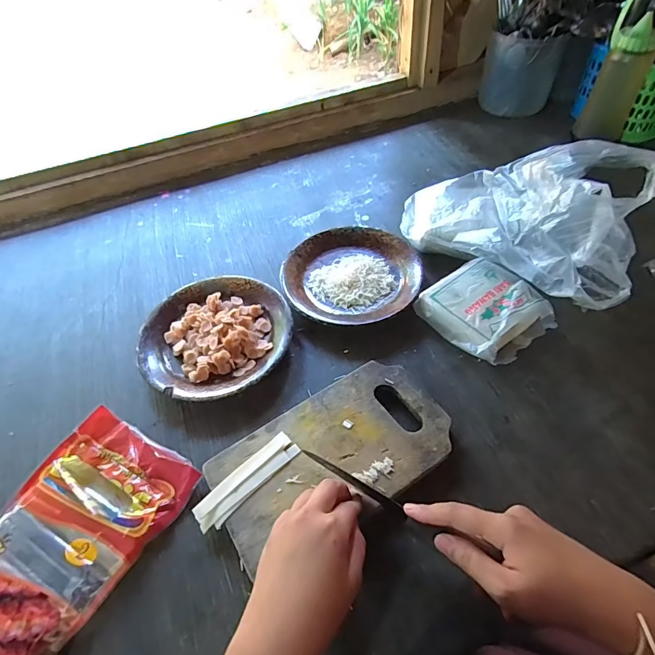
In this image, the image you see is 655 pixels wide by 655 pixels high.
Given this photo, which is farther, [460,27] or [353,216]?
[460,27]

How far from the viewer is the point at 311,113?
31.44 inches

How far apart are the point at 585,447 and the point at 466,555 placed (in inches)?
7.88

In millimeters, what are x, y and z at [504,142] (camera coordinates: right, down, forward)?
(333, -350, 775)

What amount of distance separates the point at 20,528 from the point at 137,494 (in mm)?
100

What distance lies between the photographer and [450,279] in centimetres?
52.3

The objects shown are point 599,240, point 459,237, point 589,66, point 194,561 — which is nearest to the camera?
point 194,561

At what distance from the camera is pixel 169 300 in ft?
1.792

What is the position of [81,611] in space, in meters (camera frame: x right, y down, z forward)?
(-0.205, 0.236, 0.344)

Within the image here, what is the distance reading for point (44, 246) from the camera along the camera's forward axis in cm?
67.6

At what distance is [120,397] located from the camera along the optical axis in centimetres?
48.5

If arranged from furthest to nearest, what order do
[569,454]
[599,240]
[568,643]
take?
[599,240], [569,454], [568,643]

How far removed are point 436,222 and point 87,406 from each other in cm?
50.5

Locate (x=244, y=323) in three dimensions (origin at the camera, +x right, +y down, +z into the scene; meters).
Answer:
(-0.104, -0.005, 0.514)

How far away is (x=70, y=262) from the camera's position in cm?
64.1

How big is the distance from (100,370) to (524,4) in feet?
3.092

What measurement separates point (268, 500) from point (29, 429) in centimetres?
29.6

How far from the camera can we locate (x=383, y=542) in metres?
0.367

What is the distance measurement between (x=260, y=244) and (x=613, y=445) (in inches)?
20.38

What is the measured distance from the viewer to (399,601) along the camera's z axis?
0.347 metres

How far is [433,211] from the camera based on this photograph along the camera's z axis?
0.592m

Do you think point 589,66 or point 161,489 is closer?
point 161,489
